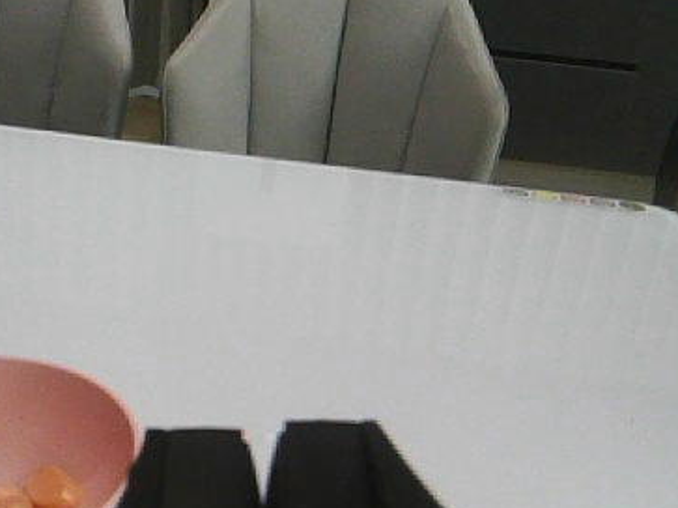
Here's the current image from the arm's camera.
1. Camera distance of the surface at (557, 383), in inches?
Approximately 22.7 in
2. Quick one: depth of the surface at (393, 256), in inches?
Approximately 28.6 in
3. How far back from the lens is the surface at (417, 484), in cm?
Approximately 10.1 cm
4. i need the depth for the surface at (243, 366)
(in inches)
Approximately 21.2 in
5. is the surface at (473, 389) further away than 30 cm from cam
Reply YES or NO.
YES
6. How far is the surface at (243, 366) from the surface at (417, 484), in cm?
Approximately 44.4 cm
